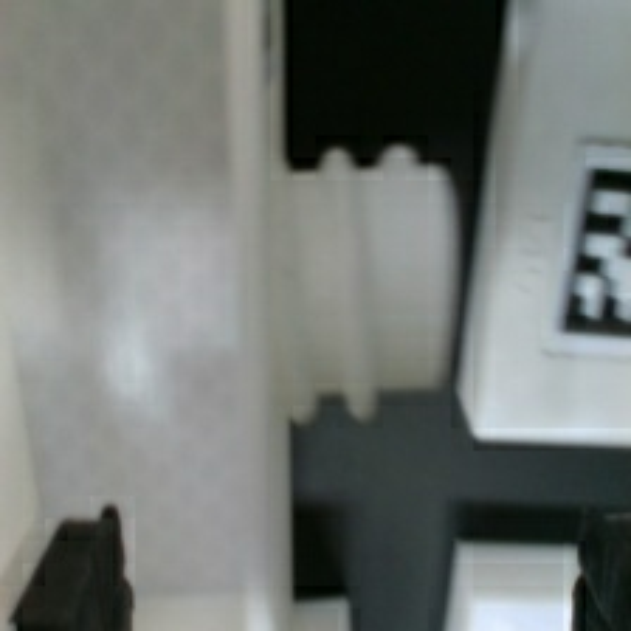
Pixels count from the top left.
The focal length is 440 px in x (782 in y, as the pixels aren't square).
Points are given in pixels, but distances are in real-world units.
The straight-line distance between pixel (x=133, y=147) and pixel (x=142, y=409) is 35 millimeters.
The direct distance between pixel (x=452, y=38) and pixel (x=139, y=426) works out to 87 millimeters.
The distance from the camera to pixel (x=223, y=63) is 91 millimeters.
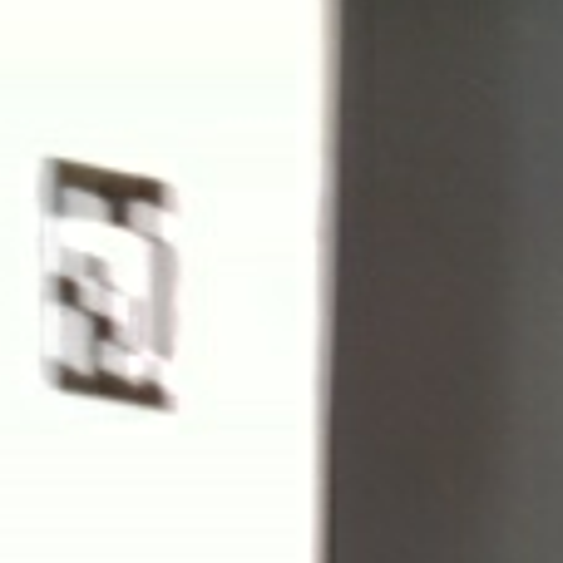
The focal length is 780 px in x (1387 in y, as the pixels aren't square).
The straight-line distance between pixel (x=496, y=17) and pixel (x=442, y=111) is 14 millimeters.
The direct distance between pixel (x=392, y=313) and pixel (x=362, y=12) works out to 32 millimeters.
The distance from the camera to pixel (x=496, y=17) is 139 millimeters.
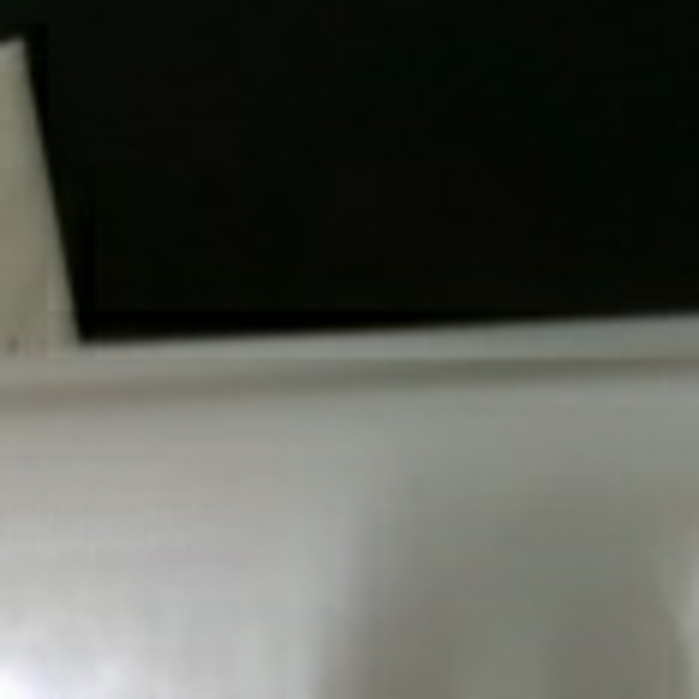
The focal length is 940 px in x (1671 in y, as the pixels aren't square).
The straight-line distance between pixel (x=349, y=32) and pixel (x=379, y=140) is 9 millimeters.
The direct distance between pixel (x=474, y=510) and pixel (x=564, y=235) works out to 62 millimeters.
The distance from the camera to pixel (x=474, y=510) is 75 millimeters.
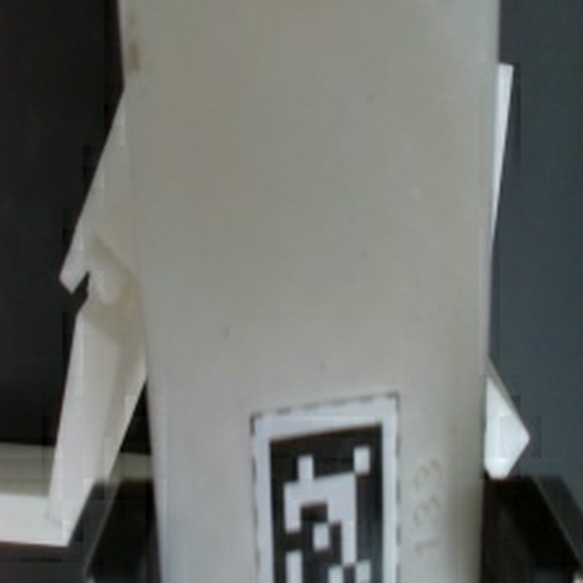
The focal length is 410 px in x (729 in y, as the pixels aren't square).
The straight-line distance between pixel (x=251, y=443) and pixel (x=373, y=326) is 24 millimeters.
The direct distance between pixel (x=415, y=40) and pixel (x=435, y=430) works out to 38 millimeters.
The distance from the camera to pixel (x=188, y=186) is 67 millimeters.
